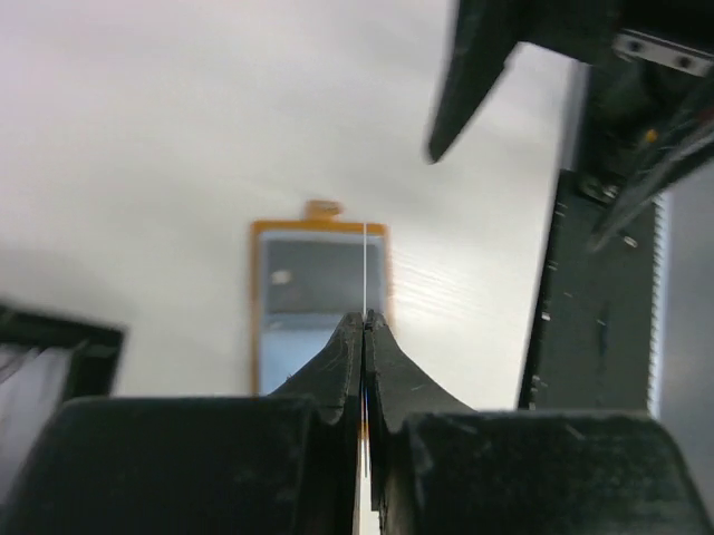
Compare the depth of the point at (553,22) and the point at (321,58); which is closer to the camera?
The point at (553,22)

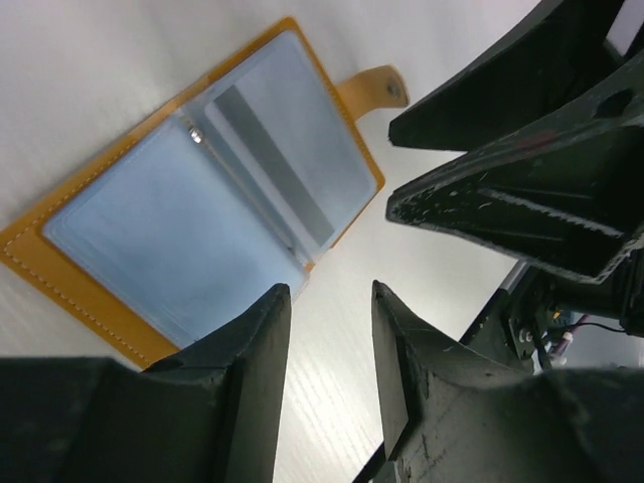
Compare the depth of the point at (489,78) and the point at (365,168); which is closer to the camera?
The point at (489,78)

